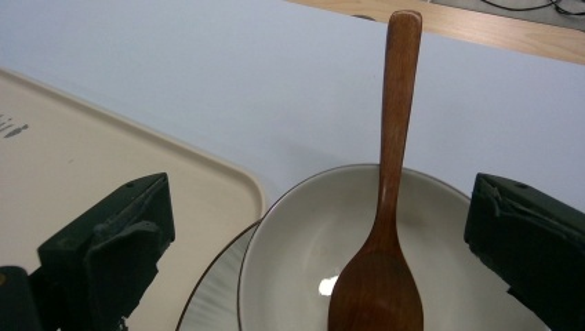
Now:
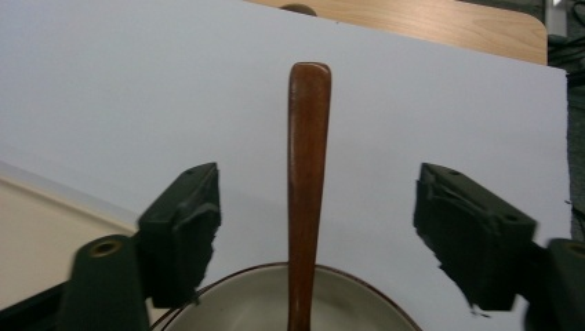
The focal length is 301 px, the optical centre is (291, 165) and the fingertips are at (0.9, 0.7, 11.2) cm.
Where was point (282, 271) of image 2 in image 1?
[370, 171]
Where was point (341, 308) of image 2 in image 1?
[415, 227]
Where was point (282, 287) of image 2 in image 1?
[368, 188]
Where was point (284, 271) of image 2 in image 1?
[374, 170]
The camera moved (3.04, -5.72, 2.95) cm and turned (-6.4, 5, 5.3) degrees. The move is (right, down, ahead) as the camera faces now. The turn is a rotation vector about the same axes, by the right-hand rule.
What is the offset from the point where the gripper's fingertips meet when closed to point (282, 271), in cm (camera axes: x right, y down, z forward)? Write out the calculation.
Match in image 1: (370, 171)
Lens distortion: small
Corrected for the turn = (370, 171) rotated by (6.4, -5, -5.3) degrees = (341, 131)
Disparity in y = 131 - 271 = -140 px
Pixels from centre = 131 - 165 = -34 px
Depth = (focal length * move down - pixels from centre * move ahead) / disparity = (301 * (-5.72) - (-34) * 2.95) / (-140) = (-1721.72 - (-100.3)) / (-140) = -1621.42 / (-140) = 11.6 cm
Right of the camera = (x - centre x) * depth / focal length = (282 - 291) * 11.6 / 301 = -0.3 cm
Down from the camera = (y - centre y) * depth / focal length = (271 - 165) * 11.6 / 301 = 4.1 cm
From the fingertips = (right, down, depth) - fingertips = (-0.3, 4.1, 11.6) - (0.9, 0.7, 11.2) = (-1.2, 3.4, 0.4) cm
Between the fingers? no
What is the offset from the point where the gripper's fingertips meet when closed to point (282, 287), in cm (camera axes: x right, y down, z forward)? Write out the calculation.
Match in image 1: (368, 188)
Lens distortion: small
Corrected for the turn = (368, 188) rotated by (6.4, -5, -5.3) degrees = (341, 148)
Disparity in y = 148 - 287 = -139 px
Pixels from centre = 148 - 165 = -17 px
Depth = (focal length * move down - pixels from centre * move ahead) / disparity = (301 * (-5.72) - (-17) * 2.95) / (-139) = (-1721.72 - (-50.15)) / (-139) = -1671.57 / (-139) = 12.0 cm
Right of the camera = (x - centre x) * depth / focal length = (282 - 291) * 12.0 / 301 = -0.4 cm
Down from the camera = (y - centre y) * depth / focal length = (287 - 165) * 12.0 / 301 = 4.9 cm
From the fingertips = (right, down, depth) - fingertips = (-0.4, 4.9, 12.0) - (0.9, 0.7, 11.2) = (-1.3, 4.2, 0.8) cm
Between the fingers? no
